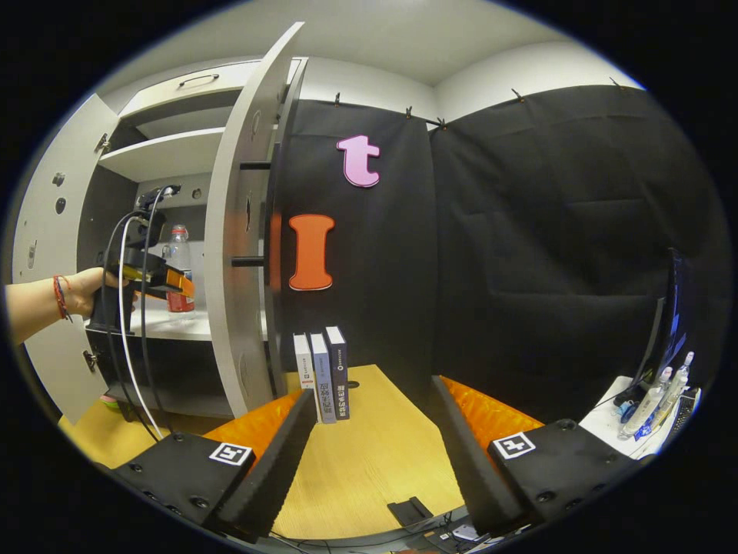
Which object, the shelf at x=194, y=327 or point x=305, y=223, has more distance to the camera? Point x=305, y=223.
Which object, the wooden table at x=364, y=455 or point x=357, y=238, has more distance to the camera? Point x=357, y=238.
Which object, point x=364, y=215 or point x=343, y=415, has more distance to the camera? Point x=364, y=215.
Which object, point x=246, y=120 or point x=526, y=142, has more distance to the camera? Point x=526, y=142.
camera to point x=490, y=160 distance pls Approx. 0.883 m.
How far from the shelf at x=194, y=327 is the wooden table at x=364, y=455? Approx. 0.513 m.
